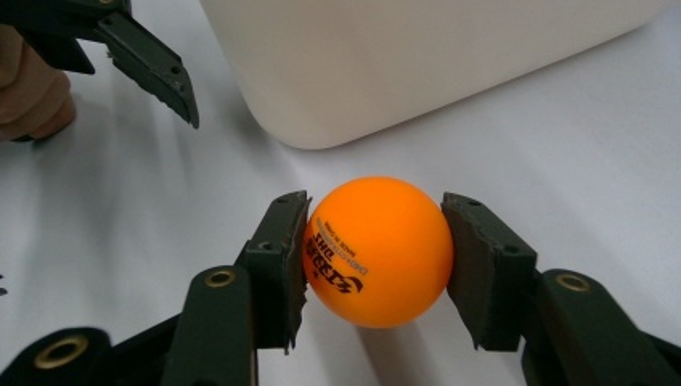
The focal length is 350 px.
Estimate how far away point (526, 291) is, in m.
0.063
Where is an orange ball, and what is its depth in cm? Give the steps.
Position in the image: (379, 245)
Edge pixels: (325, 198), (431, 305)
Size in the image = sqrt((431 - 325)^2 + (305 - 198)^2) = 151 px
Actual size: about 3.2 cm
Depth = focal length * actual size / size in the image = 350 * 3.2 / 151 = 7.4 cm
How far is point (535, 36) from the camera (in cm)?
15.6
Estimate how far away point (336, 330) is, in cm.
13.3
